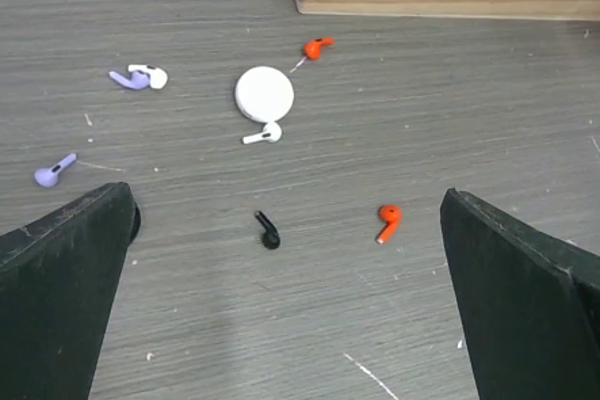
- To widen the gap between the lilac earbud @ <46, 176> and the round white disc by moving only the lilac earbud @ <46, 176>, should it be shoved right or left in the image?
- Left
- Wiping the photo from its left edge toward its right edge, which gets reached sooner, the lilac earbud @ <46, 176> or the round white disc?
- The lilac earbud
